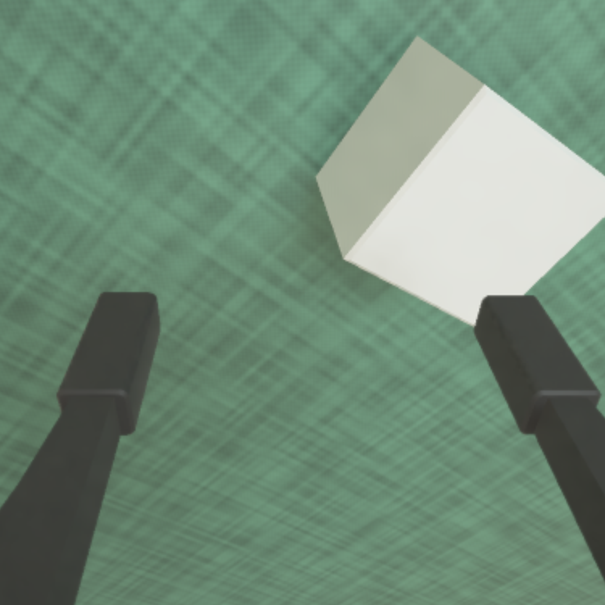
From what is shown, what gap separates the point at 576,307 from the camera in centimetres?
26.3

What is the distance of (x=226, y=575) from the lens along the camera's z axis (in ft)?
1.227

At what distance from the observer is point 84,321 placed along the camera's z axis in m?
0.233

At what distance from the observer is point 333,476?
0.322m

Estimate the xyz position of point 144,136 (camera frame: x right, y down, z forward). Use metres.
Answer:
(-0.056, -0.058, 0.187)

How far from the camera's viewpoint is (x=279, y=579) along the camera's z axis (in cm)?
38.6

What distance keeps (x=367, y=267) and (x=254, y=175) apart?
0.066 metres

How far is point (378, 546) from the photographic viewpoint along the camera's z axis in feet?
1.227

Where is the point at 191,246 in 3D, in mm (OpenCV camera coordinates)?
(-45, -23, 217)

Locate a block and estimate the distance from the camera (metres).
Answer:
(455, 189), 0.149 metres

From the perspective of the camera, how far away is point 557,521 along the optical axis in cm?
38.2

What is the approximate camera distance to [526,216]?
0.515 ft
